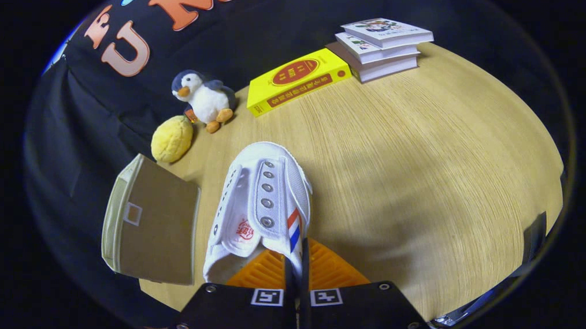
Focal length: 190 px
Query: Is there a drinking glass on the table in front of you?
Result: No, I don't see a drinking glass on the table.
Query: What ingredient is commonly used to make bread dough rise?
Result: Yeast
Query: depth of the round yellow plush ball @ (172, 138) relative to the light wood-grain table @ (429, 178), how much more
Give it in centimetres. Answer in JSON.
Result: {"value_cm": 28.2}
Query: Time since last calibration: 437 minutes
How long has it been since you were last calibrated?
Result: It has been 437 minutes since I was last calibrated.
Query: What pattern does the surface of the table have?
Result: Light wood grain
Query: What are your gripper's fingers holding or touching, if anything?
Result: My orange fingers are at the open heel end of a white shoe and appear to be touching it.
